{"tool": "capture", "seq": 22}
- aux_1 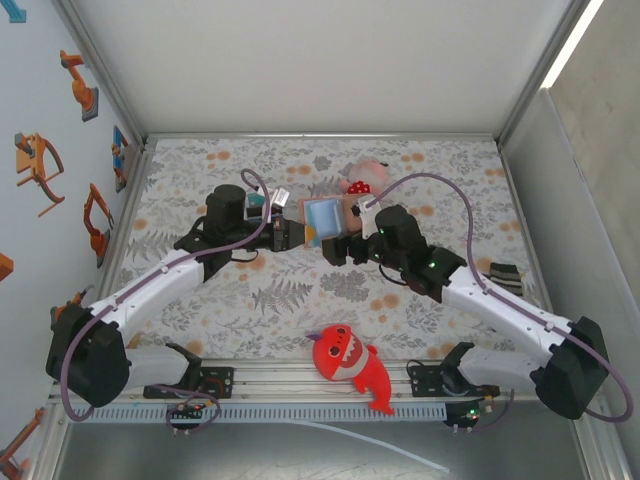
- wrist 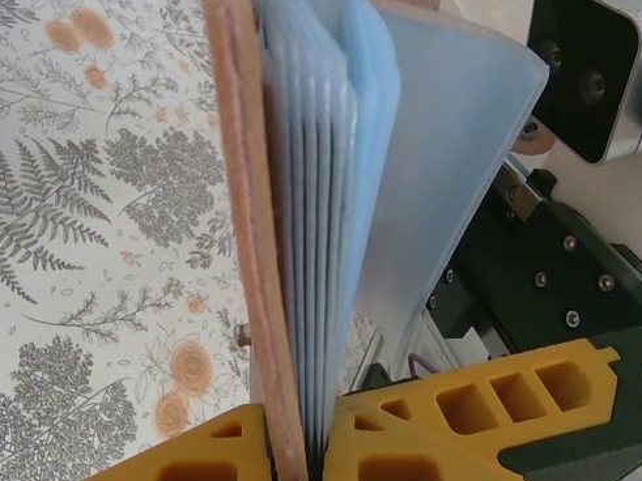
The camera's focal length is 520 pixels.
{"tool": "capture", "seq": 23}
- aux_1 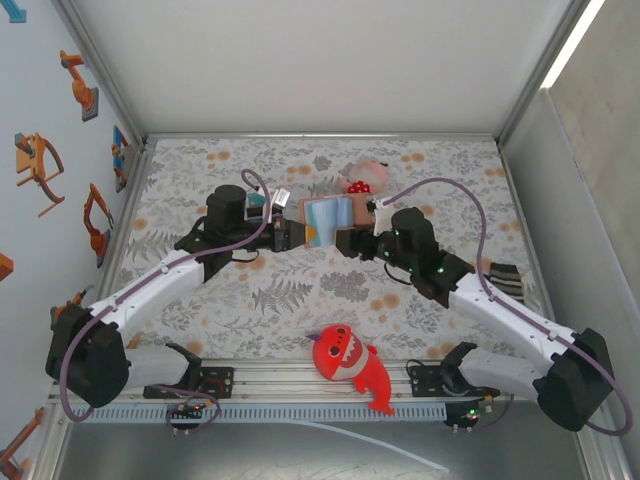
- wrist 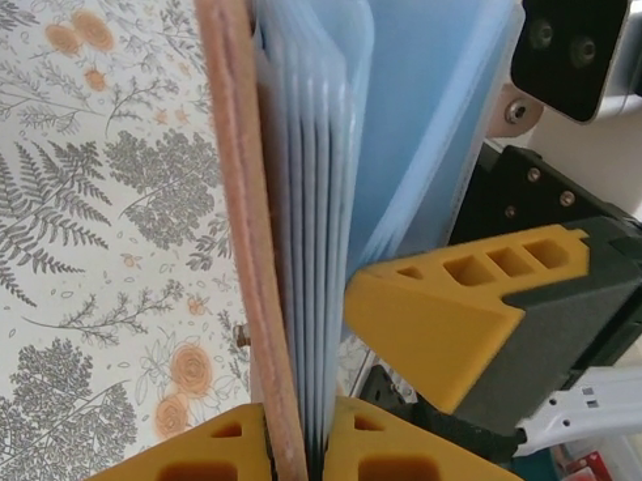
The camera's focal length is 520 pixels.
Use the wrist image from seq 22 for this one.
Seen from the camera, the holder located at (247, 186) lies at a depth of 5.9 cm.
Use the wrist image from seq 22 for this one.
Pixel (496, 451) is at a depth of 10.3 cm.
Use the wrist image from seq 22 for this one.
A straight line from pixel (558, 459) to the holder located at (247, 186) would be 8.4 cm long.
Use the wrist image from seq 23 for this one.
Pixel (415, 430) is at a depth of 7.9 cm.
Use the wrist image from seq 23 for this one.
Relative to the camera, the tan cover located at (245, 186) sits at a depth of 5.8 cm.
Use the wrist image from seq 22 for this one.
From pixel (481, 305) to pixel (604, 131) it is 7.5 cm.
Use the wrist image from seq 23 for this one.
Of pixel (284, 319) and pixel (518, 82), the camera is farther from pixel (518, 82).
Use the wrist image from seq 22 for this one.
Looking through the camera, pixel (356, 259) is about 7.0 cm away.
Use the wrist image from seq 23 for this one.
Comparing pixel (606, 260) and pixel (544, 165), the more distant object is pixel (544, 165).
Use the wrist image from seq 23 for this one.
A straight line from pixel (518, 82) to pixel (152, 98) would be 37.2 cm long.
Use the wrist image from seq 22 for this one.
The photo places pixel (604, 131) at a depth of 14.1 cm.
